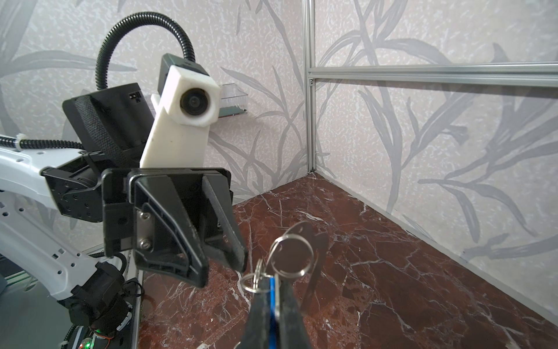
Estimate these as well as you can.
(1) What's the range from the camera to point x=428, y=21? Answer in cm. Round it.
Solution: 42 cm
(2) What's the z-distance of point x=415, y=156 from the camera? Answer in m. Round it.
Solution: 0.53 m
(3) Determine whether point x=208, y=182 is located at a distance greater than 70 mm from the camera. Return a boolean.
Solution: true
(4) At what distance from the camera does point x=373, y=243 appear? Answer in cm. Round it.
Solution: 54 cm
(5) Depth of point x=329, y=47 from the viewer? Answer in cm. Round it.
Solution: 67 cm
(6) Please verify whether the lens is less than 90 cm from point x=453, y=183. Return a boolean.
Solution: true
